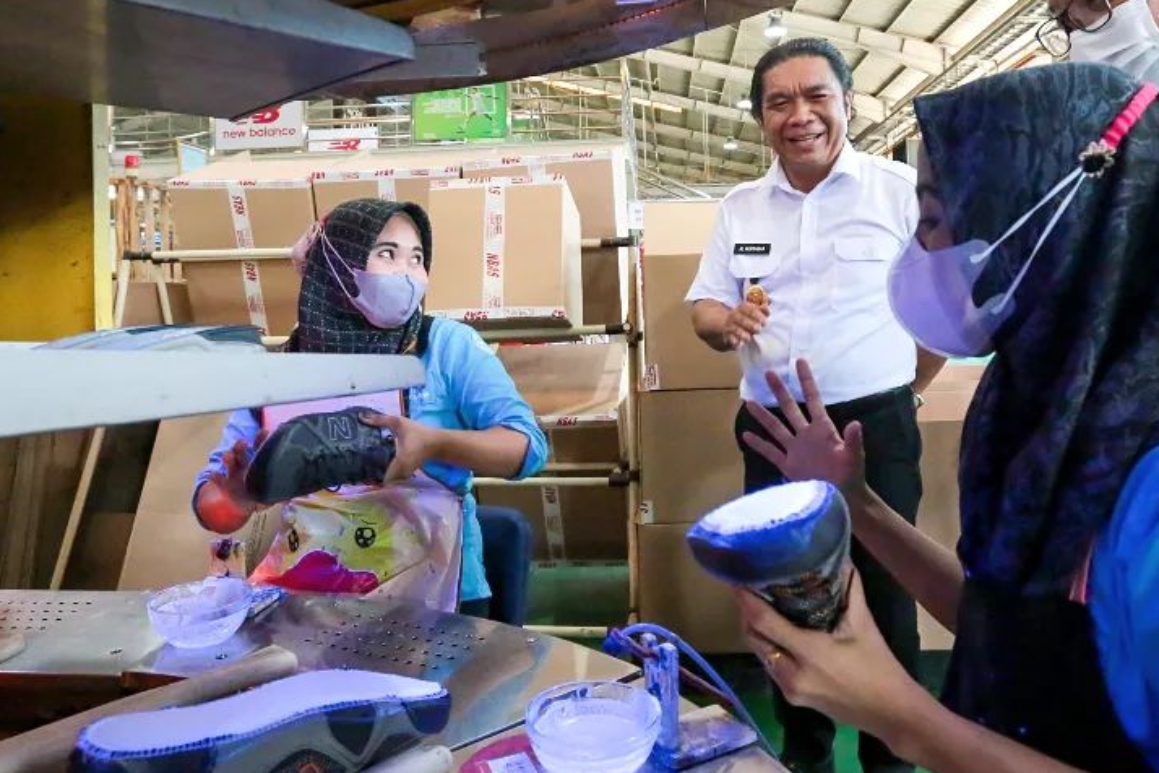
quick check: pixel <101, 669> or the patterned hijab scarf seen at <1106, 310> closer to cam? the patterned hijab scarf seen at <1106, 310>
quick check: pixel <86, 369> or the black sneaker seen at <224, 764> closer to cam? pixel <86, 369>
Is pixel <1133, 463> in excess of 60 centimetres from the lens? yes
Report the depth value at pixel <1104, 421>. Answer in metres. 0.765 metres
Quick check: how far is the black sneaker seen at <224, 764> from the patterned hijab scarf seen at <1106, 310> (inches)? 30.2 inches
